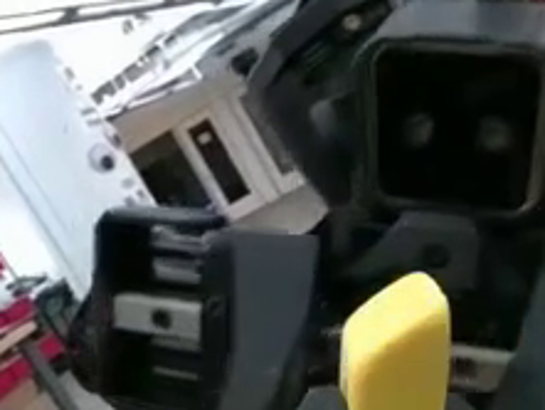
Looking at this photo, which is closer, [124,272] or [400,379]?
[400,379]

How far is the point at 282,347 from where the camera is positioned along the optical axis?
16.0 cm

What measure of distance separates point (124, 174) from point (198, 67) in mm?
943

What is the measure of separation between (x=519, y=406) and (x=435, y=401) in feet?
0.23

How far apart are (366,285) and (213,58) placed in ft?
16.45

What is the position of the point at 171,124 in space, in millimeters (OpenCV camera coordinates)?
(-608, -478, 4982)

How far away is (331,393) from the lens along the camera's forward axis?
0.10 m

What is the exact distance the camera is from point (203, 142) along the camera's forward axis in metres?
5.03

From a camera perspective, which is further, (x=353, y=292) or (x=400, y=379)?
(x=353, y=292)

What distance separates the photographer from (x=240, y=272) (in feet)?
0.62

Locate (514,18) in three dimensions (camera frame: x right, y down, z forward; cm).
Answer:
(6.1, -4.7, 20.5)

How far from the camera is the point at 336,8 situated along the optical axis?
0.27 meters

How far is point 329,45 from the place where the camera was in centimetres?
26.7

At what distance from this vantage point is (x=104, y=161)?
14.756 feet

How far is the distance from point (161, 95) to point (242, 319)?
4.91 m

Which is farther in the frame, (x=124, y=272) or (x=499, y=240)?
(x=124, y=272)

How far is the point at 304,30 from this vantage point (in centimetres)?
27.2

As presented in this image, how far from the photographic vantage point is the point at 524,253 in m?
0.20

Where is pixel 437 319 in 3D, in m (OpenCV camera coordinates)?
(0.019, 0.013, 0.090)

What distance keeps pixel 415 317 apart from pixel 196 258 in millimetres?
147

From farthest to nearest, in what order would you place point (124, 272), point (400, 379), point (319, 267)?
point (124, 272) → point (319, 267) → point (400, 379)

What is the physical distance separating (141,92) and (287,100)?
15.710 feet

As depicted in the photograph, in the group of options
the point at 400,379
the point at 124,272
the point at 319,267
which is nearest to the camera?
the point at 400,379
